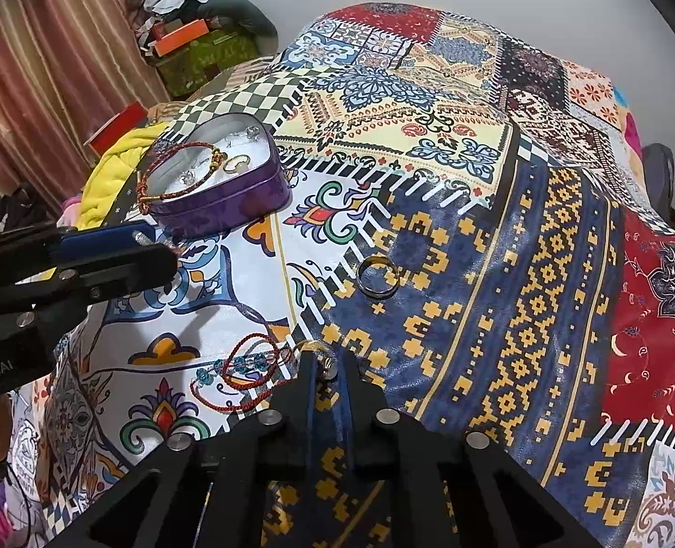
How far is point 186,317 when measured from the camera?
13.9 cm

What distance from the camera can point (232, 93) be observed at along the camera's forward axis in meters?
0.232

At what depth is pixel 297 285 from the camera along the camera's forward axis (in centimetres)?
14.4

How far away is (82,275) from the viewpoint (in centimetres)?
7.6

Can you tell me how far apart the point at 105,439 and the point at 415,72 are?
570mm

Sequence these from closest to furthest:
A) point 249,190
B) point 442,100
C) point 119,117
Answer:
point 249,190 → point 442,100 → point 119,117

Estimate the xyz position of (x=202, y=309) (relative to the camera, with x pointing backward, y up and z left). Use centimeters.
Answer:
(-14.1, -1.8, 7.1)

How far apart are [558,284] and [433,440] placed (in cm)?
11.2

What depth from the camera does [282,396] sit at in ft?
0.291

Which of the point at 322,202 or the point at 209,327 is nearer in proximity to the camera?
the point at 209,327

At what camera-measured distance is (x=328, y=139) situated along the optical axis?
184 millimetres

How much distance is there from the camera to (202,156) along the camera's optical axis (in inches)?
7.48

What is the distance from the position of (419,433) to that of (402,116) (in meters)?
0.187

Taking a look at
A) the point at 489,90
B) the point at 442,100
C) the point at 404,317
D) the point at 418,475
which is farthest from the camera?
the point at 489,90

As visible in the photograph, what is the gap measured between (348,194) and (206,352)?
0.388 ft

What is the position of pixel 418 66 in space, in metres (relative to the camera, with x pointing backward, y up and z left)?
(-0.392, 0.356, -0.143)

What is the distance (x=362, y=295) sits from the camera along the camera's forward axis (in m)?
0.140

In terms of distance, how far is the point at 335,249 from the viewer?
154 mm

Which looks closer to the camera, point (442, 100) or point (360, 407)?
point (360, 407)

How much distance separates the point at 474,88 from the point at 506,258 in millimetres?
408

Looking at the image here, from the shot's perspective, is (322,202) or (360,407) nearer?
(360,407)

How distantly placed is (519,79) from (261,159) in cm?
49.0

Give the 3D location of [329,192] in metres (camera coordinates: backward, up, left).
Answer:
(-0.176, 0.051, 0.004)
